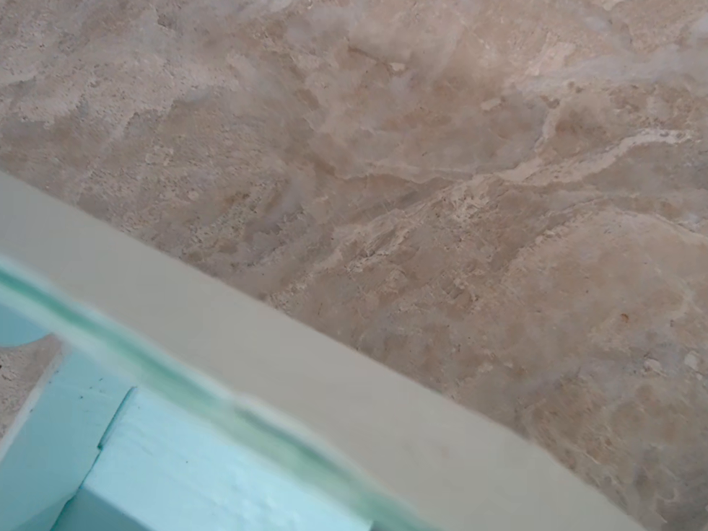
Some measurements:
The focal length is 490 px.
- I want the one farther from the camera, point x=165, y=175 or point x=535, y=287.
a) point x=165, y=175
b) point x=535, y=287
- a)
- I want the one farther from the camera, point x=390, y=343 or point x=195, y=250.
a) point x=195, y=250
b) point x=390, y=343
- a)
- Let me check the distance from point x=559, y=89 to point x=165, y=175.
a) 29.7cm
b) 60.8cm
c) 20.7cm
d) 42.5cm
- c)
